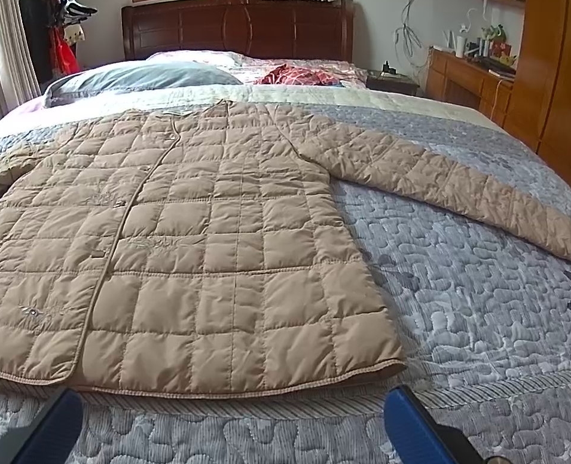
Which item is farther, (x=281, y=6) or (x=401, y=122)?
(x=281, y=6)

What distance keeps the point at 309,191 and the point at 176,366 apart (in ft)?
0.82

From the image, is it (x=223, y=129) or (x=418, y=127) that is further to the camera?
(x=418, y=127)

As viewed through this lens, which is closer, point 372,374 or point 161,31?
point 372,374

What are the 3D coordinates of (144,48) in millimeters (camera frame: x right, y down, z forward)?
(-1023, -1480, 2487)

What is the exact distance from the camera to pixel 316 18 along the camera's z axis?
2475mm

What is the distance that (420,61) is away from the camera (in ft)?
8.97

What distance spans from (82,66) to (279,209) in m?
2.94

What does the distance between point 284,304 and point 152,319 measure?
4.02 inches

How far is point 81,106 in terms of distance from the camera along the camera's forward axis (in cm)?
81.6

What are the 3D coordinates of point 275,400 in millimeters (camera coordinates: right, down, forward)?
(-5, 114, 233)

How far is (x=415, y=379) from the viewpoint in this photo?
252 mm

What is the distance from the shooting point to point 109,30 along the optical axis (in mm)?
2383

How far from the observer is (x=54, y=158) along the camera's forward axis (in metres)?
0.49

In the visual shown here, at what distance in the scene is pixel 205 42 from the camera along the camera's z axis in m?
2.52

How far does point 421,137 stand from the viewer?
0.65 metres

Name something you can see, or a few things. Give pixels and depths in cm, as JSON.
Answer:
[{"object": "pillow", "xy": [143, 77], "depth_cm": 111.0}]

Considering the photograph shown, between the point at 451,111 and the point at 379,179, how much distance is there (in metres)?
0.57
